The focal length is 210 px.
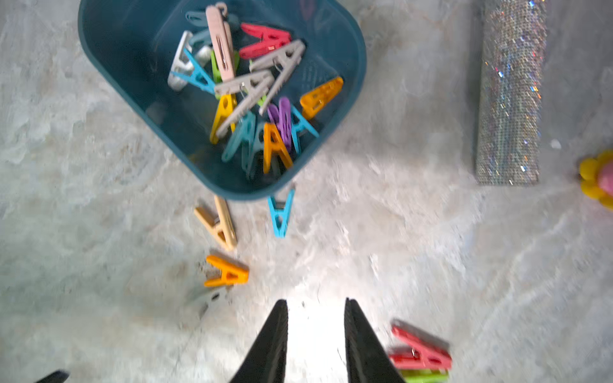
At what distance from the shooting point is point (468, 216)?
0.206 metres

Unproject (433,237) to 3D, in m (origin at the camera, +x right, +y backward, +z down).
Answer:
(0.121, -0.210, 0.044)

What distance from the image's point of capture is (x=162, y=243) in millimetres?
243

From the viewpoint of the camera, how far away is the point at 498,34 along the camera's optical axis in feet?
0.574

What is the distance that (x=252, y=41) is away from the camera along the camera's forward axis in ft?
0.761

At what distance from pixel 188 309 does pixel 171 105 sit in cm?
20.9

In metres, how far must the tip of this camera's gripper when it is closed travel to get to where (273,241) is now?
0.139

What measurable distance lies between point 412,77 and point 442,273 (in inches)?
7.13

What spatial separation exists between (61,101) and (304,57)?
29.8 centimetres

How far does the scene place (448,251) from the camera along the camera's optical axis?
0.683ft

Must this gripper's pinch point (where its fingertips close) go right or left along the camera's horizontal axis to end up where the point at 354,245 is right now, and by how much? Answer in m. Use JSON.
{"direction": "right", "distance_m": 0.045}

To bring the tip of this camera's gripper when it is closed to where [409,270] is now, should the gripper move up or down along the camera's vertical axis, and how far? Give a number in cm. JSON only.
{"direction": "down", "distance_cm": 2.3}

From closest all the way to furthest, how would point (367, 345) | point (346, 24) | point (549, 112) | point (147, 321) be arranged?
point (367, 345) < point (346, 24) < point (549, 112) < point (147, 321)

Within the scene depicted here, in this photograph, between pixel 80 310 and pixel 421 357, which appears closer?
pixel 421 357

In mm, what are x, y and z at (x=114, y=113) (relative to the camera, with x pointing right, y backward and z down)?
(-229, -251, -83)

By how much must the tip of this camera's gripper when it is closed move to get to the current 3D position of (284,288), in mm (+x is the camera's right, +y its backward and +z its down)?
(-26, -132, 46)

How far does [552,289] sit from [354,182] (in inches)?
7.95

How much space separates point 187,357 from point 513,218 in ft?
1.182

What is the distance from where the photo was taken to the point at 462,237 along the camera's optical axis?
20.7 centimetres

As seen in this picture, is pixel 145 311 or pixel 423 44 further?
pixel 145 311

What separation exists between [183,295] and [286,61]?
0.258 metres

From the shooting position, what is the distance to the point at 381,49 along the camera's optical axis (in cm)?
21.6

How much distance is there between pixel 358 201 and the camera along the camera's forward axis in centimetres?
21.9

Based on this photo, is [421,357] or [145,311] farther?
[145,311]

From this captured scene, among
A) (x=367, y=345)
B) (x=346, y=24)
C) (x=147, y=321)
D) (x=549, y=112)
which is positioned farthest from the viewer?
(x=147, y=321)

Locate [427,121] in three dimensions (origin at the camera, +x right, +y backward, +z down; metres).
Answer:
(0.116, -0.211, -0.062)

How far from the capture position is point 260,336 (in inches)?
2.83
